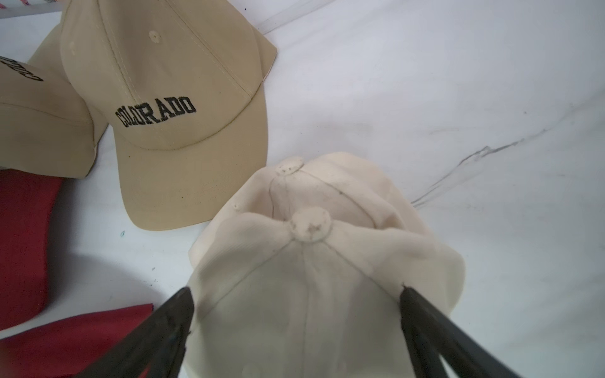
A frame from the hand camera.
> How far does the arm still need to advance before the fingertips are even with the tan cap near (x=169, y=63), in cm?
13.1 centimetres
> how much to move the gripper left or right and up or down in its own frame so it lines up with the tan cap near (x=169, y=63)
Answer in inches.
4.1 inches left, 3.6 inches up
